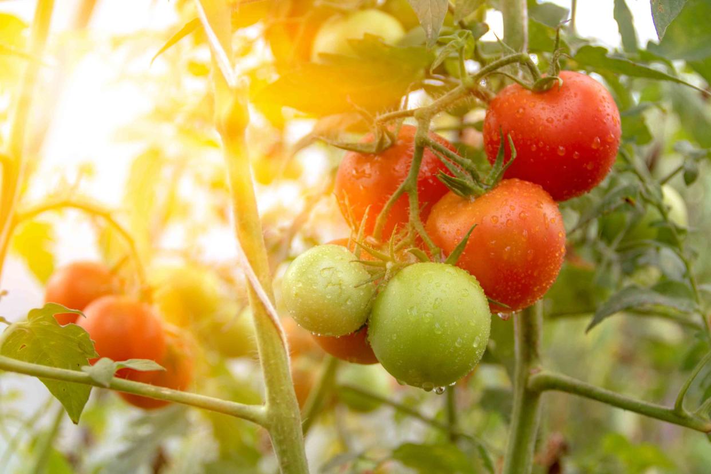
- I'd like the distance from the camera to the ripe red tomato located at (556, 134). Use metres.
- Approximately 0.505 m.
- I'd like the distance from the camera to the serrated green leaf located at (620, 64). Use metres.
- Approximately 0.565 m.
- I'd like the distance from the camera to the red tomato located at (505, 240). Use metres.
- Approximately 0.490 m.
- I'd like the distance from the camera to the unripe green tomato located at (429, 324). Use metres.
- Approximately 0.462 m.
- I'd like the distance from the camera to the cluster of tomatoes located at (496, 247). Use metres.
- Approximately 0.491 m.
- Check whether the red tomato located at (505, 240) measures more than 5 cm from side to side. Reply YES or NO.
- YES
